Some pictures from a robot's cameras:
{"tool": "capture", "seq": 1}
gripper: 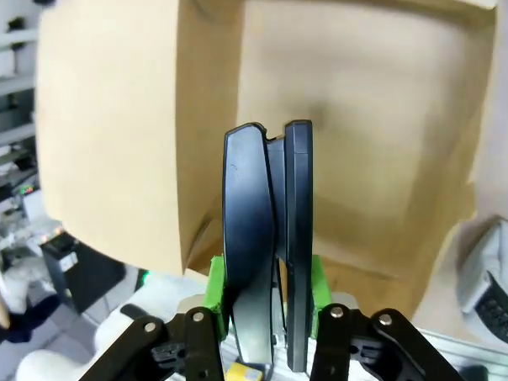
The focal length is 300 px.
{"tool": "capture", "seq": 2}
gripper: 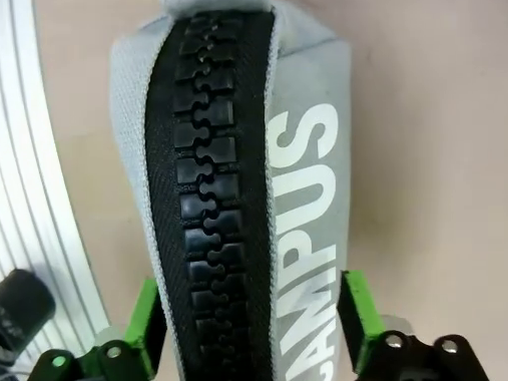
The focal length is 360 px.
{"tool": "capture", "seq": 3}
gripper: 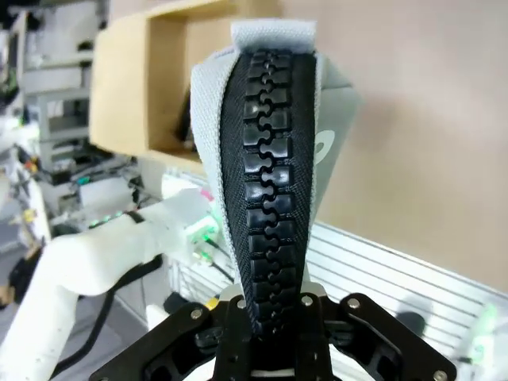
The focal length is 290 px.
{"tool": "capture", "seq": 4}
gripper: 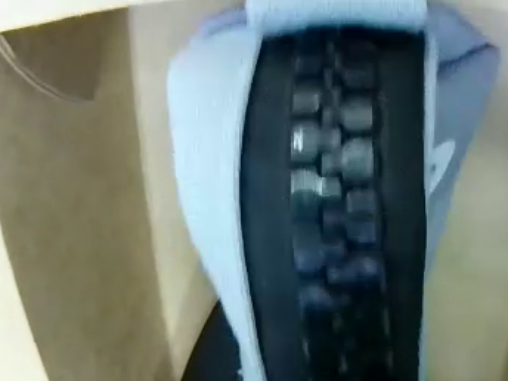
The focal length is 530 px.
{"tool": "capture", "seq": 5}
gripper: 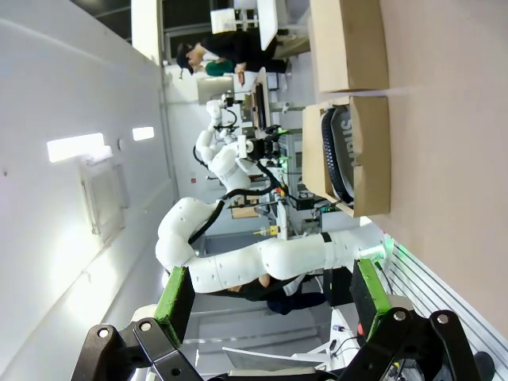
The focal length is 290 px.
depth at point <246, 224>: 559.6 cm
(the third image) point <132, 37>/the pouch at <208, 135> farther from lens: point <132, 37>
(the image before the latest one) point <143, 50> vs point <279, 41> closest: point <279, 41>
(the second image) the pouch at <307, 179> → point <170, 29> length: 7.0 cm
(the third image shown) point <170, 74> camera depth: 43.3 cm
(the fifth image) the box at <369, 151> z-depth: 52.4 cm
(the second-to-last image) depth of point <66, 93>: 16.4 cm
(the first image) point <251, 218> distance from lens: 11.6 cm
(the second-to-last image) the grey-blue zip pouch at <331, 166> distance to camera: 7.1 cm
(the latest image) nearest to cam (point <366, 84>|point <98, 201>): point <366, 84>
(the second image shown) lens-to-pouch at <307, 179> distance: 12.9 cm
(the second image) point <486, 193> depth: 16.0 cm
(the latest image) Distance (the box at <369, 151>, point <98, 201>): 281.8 cm
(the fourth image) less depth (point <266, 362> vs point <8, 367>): point <266, 362>
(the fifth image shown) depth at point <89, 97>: 258.3 cm
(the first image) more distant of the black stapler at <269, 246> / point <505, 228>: point <505, 228>
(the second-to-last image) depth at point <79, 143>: 17.4 cm
